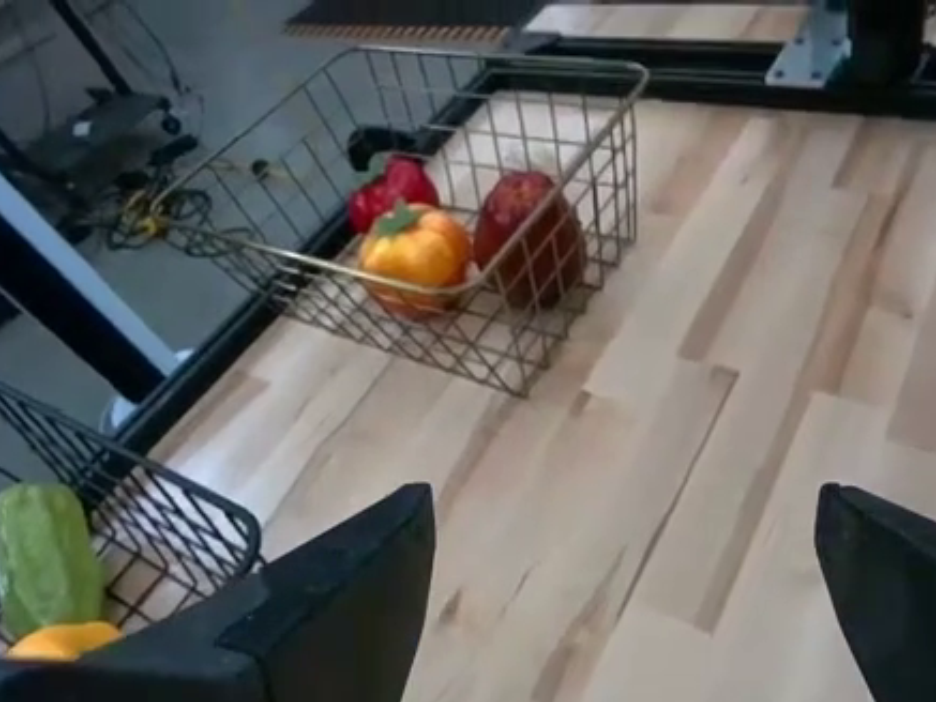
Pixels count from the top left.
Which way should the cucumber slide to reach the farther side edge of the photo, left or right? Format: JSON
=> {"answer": "right"}
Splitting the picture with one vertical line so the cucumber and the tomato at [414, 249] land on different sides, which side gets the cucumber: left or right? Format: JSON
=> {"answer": "left"}
